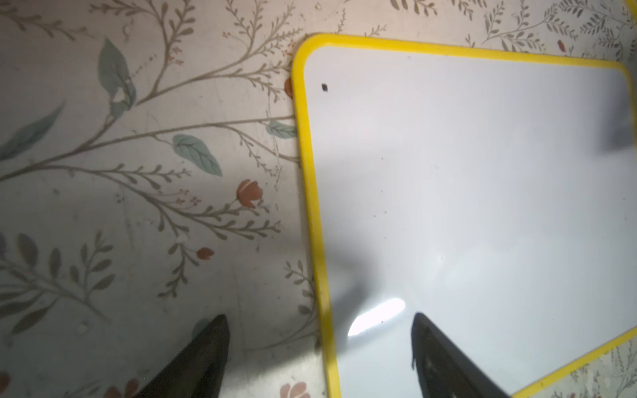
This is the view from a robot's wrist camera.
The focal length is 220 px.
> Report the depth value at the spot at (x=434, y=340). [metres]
Around 0.077 metres
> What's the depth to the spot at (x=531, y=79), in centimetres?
Around 16.1 centimetres
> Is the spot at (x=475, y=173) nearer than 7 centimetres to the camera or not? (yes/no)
No
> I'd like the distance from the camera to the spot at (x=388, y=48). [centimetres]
Around 12.6 centimetres
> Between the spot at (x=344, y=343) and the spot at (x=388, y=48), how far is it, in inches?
Around 6.0 inches
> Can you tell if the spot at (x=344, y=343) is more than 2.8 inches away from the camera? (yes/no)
Yes
